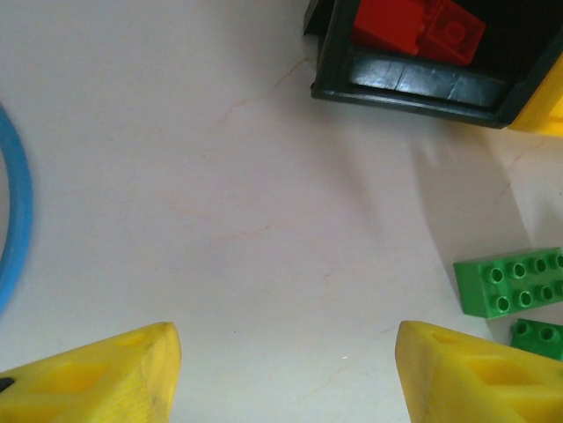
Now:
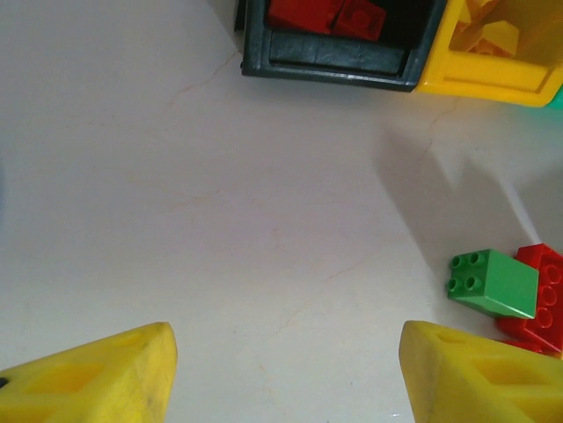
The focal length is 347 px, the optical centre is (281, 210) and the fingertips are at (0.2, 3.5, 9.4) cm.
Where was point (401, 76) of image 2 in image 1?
[496, 111]
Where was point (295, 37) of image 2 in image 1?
[380, 59]
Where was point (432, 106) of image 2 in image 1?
[518, 141]
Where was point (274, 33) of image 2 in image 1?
[357, 53]
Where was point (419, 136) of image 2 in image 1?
[498, 174]
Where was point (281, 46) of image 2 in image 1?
[362, 68]
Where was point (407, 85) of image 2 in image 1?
[499, 122]
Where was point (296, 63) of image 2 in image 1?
[375, 88]
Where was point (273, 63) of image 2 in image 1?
[350, 88]
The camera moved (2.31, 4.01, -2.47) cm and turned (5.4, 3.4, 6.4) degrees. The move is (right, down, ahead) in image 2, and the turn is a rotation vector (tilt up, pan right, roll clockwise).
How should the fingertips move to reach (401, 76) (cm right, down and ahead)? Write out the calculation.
In image 1: (496, 111)
Lens distortion: small
Corrected for the turn = (496, 111) rotated by (-5.4, -3.4, -6.4) degrees = (454, 127)
Disparity in x = 454 − 401 = 53 px
Pixels from centre = 454 − 281 = 173 px
Depth = (focal length × move right − pixels from centre × move ahead) / disparity = (347 × 2.31 − 173 × (-2.47)) / 53 = (801.57 − (-427.31)) / 53 = 1228.88 / 53 = 23.2 cm
Right of the camera ≈ 8.1 cm
Down from the camera ≈ -9.1 cm
From the fingertips = (right, down, depth) − fingertips = (8.1, -9.1, 23.2) − (0.2, 3.5, 9.4) = (7.9, -12.6, 13.8) cm
Would the fingertips close on that exact spot? no
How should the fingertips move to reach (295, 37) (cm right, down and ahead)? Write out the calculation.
In image 1: (380, 59)
Lens distortion: small
Corrected for the turn = (380, 59) rotated by (-5.4, -3.4, -6.4) degrees = (340, 90)
Disparity in y = 90 − 37 = 53 px
Pixels from centre = 90 − 210 = -120 px
Depth = (focal length × move down − pixels from centre × move ahead) / disparity = (347 × 4.01 − (-120) × (-2.47)) / 53 = (1391.47 − 296.4) / 53 = 1095.07 / 53 = 20.7 cm
Right of the camera = (x − centre x) × depth / focal length = (295 − 281) × 20.7 / 347 = 0.8 cm
Down from the camera = (y − centre y) × depth / focal length = (37 − 210) × 20.7 / 347 = -10.3 cm
From the fingertips = (right, down, depth) − fingertips = (0.8, -10.3, 20.7) − (0.2, 3.5, 9.4) = (0.6, -13.8, 11.3) cm
Would the fingertips close on that exact spot? no
